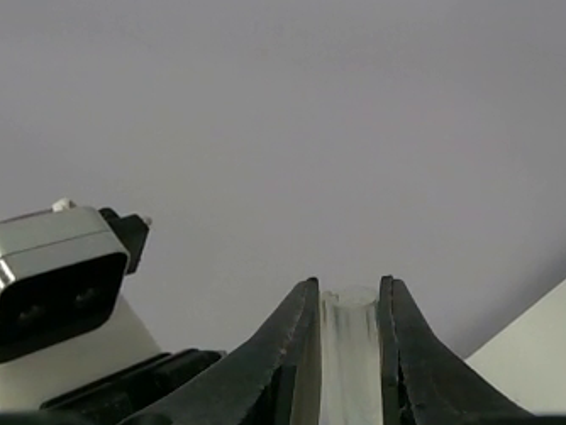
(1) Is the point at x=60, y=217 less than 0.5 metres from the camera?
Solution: Yes
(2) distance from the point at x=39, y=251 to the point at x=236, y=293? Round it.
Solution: The distance of the point at x=39, y=251 from the point at x=236, y=293 is about 0.44 metres.
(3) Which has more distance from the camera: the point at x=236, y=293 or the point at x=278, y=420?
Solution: Of the point at x=278, y=420 and the point at x=236, y=293, the one sitting further away is the point at x=236, y=293.
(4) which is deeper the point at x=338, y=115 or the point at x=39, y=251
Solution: Given the point at x=338, y=115 and the point at x=39, y=251, the farther one from the lens is the point at x=338, y=115.
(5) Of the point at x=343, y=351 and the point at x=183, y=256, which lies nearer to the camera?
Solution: Of the point at x=343, y=351 and the point at x=183, y=256, nearest the camera position is the point at x=343, y=351.
